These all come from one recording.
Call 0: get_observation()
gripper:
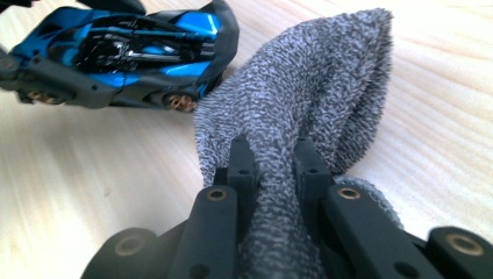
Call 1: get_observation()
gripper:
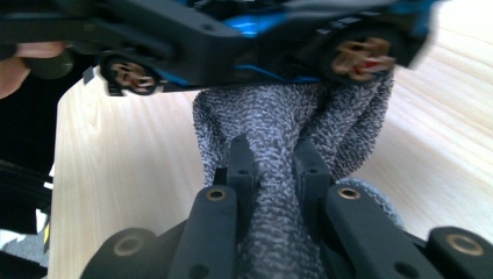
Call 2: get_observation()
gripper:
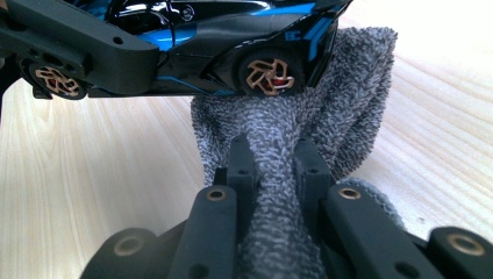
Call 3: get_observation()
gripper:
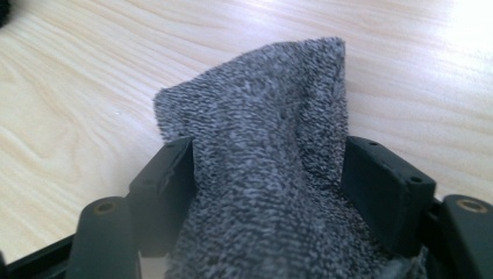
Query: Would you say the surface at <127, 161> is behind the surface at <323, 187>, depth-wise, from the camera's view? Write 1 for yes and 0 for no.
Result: 1
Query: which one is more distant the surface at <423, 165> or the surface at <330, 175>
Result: The surface at <423, 165>
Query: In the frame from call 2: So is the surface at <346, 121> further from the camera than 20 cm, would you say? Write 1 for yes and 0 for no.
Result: 0
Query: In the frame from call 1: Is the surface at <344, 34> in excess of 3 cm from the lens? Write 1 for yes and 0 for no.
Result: 1
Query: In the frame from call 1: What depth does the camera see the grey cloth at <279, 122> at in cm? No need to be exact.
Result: 9 cm
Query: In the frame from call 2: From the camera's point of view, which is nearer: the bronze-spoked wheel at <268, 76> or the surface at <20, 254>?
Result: The bronze-spoked wheel at <268, 76>
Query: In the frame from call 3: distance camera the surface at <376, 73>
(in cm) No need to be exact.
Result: 15 cm
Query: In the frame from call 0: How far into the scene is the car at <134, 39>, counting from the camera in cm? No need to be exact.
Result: 15 cm
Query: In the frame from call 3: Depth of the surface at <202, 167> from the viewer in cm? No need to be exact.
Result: 9 cm
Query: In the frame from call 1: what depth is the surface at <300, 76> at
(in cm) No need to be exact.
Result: 9 cm
